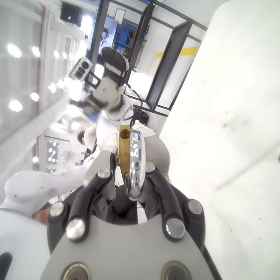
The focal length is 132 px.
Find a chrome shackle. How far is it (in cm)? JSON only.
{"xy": [136, 161], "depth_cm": 8.1}
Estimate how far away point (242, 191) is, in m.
0.244
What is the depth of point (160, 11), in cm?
198.3
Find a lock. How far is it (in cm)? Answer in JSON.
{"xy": [123, 150], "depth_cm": 10.2}
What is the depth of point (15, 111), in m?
3.708
